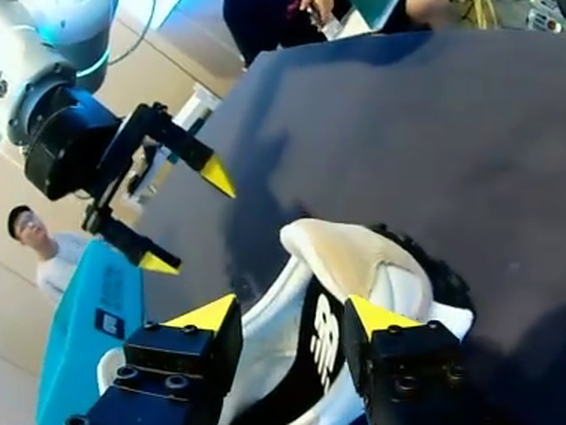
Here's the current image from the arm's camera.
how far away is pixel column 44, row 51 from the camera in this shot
20 cm
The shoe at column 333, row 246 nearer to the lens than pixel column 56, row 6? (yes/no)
yes
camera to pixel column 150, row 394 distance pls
7 cm
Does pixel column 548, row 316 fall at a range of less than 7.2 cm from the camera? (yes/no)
no
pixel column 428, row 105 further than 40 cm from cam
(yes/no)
no
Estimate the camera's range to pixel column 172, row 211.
72 cm
